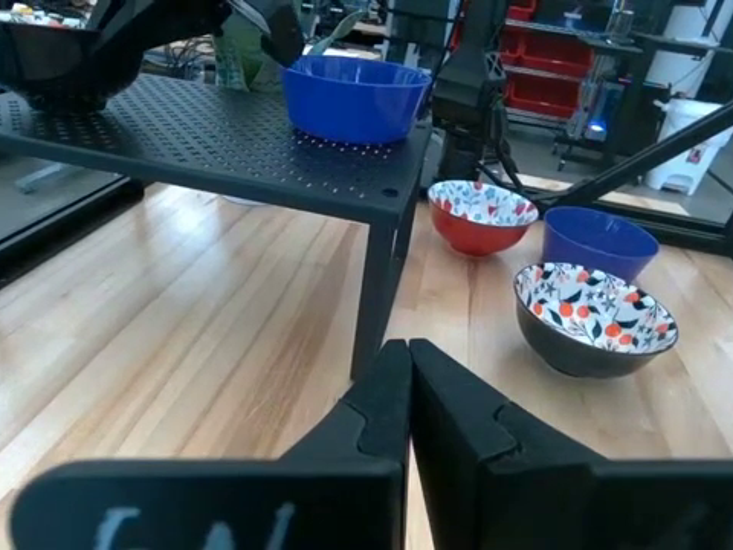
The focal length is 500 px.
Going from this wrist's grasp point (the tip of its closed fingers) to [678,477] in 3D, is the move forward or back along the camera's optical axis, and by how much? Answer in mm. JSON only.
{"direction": "back", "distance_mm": 75}

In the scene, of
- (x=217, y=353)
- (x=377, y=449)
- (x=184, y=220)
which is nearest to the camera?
(x=377, y=449)

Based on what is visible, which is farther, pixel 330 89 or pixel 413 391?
pixel 330 89

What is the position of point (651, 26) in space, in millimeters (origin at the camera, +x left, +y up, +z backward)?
(-2016, 1757, -3487)

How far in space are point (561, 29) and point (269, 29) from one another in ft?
12.866

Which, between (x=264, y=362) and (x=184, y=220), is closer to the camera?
(x=264, y=362)

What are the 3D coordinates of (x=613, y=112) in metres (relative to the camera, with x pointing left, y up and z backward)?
(-1.758, 1.159, -3.517)

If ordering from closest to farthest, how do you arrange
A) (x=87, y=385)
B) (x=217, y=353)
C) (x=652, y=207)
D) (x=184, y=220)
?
(x=87, y=385), (x=217, y=353), (x=184, y=220), (x=652, y=207)

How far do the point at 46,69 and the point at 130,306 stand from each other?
0.175m

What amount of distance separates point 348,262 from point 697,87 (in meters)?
4.007

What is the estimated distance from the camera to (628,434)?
1.114ft

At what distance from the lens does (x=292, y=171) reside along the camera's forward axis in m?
0.308

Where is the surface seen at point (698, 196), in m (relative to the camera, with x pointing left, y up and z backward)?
(-2.337, 0.553, -3.460)

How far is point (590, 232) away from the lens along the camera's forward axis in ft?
1.801

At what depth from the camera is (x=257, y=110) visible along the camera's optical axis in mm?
424

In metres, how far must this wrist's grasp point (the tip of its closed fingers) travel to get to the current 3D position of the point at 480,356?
0.297

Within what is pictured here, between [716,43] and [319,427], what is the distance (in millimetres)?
4484

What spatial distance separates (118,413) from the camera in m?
0.299

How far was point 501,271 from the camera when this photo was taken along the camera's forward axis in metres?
0.519

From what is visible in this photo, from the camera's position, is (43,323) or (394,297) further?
(394,297)

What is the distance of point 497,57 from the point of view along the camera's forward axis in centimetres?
58.8

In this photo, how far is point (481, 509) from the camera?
6.0cm

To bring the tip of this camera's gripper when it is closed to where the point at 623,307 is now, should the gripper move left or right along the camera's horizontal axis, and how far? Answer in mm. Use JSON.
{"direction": "right", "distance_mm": 203}

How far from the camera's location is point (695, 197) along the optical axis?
343.0 cm

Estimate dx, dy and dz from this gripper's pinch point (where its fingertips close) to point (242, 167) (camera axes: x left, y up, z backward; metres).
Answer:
(0.087, 0.086, -0.196)

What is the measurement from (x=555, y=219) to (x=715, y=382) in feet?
0.737

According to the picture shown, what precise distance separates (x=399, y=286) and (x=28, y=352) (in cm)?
29.8
